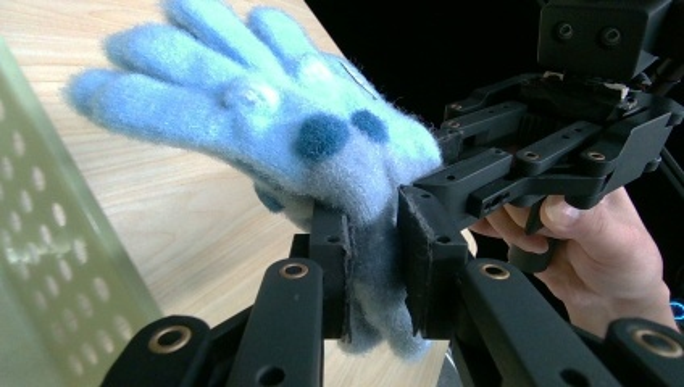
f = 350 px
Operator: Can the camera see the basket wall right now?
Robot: Yes
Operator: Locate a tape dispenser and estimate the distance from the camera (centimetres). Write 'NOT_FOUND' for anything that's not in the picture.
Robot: NOT_FOUND
